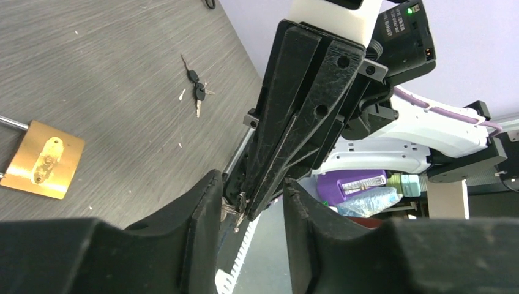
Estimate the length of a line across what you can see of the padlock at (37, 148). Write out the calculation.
Actual span ≈ 6.6 cm
Edge pixels: (28, 192), (43, 124)
Span in the image = sqrt((43 - 28)^2 + (192 - 124)^2) = 70 px
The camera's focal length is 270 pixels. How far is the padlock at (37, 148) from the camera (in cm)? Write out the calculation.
Depth = focal length * actual span / span in the image = 270 * 6.6 / 70 = 25.5 cm
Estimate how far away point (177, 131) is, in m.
0.422
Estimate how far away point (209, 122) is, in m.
0.491
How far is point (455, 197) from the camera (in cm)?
85.9
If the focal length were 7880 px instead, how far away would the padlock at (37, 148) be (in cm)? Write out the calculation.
Depth = focal length * actual span / span in the image = 7880 * 6.6 / 70 = 743.0 cm
